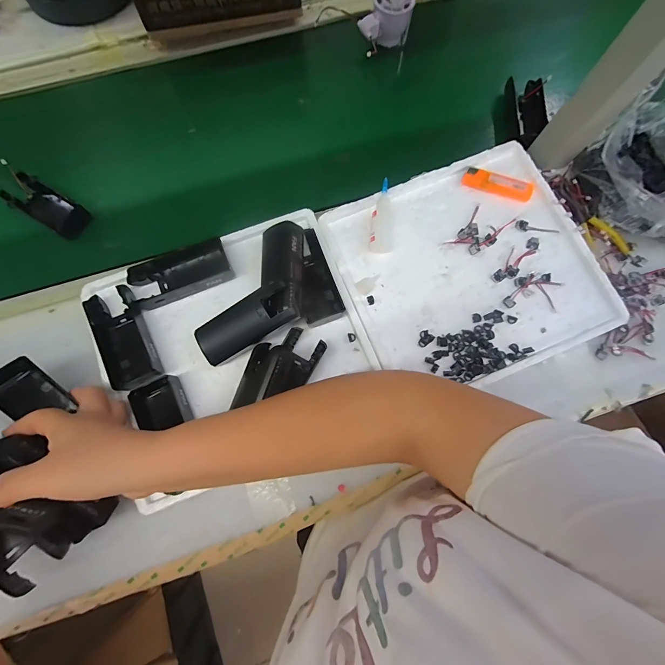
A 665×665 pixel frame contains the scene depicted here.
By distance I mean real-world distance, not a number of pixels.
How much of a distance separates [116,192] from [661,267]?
735 millimetres

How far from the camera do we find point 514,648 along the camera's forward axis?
5.92 inches

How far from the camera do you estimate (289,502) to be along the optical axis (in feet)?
1.14

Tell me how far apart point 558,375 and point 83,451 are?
456 mm

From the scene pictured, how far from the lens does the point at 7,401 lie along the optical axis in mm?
301

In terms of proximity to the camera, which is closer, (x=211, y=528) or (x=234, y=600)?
(x=211, y=528)

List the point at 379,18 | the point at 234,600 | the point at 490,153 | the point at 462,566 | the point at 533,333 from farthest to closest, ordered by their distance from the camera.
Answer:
1. the point at 234,600
2. the point at 379,18
3. the point at 490,153
4. the point at 533,333
5. the point at 462,566

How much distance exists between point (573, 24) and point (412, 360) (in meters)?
0.57

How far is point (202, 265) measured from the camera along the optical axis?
1.279ft

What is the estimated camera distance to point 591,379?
38.1 centimetres

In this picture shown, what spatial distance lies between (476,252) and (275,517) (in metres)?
0.36

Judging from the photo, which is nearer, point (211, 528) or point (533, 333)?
point (211, 528)

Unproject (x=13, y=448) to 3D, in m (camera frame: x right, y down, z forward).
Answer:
(-0.265, 0.096, 0.278)

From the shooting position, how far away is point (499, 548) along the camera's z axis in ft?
0.60

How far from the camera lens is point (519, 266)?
38.7 centimetres

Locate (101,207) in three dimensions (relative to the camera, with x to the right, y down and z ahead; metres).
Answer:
(-0.333, -0.181, 0.482)

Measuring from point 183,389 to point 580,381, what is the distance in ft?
1.44

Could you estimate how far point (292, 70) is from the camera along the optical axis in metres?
0.55

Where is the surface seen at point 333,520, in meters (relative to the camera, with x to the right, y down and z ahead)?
(0.001, 0.194, 0.343)

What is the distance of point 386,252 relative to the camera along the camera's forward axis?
0.39 metres

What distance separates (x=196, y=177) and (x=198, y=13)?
0.21m

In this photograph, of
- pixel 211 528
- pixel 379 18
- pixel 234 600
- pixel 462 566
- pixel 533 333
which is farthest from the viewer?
pixel 234 600
